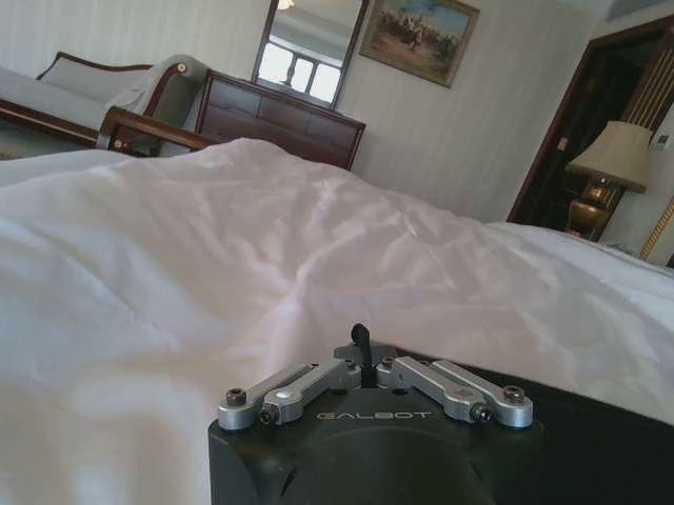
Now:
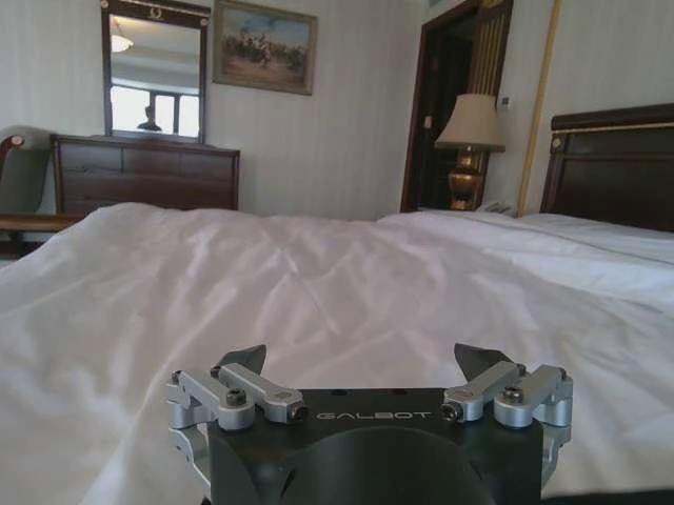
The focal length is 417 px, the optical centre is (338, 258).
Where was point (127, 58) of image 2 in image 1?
[290, 14]
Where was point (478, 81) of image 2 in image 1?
[637, 111]
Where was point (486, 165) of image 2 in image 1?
[616, 203]
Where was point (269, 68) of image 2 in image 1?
[416, 52]
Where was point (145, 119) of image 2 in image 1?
[285, 77]
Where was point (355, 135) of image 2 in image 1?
[481, 138]
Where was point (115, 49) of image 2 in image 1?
[279, 7]
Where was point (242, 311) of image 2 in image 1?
[369, 247]
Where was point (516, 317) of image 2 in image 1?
[632, 341]
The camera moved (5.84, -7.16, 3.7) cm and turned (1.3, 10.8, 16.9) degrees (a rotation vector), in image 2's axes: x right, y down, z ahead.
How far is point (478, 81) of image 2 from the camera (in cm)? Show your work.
Same point in image 1: (637, 111)
Lens distortion: small
With the camera's turn undone = (637, 111) rotated by (-1.3, -10.8, -16.9) degrees = (484, 74)
Shift in y = 74 − 81 = -7 px, too small to triangulate
Depth ≈ 288.3 cm
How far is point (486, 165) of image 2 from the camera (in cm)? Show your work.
Same point in image 1: (616, 203)
Lens distortion: small
With the camera's turn undone = (616, 203) rotated by (-1.3, -10.8, -16.9) degrees = (491, 157)
Shift in y = 157 − 165 = -8 px, too small to triangulate
Depth ≈ 282.0 cm
